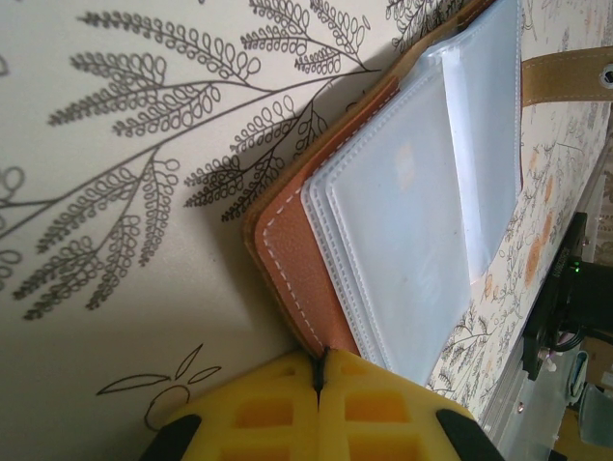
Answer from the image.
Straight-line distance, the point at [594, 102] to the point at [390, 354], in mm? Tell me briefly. The distance of the point at [594, 102] from the point at [390, 354] is about 412 mm.
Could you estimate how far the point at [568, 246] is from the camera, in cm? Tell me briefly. From the lens, the point at [568, 246] is about 37.7 cm away.
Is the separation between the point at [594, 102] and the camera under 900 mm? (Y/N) Y
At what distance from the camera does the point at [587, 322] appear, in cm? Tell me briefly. The range from the camera to the point at [587, 322] is 34.4 cm.
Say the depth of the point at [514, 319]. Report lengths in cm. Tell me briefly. The range from the camera to the point at [514, 319] is 27.1 cm.
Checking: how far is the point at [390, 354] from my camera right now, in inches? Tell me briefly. Looking through the camera, the point at [390, 354] is about 4.1 in away.
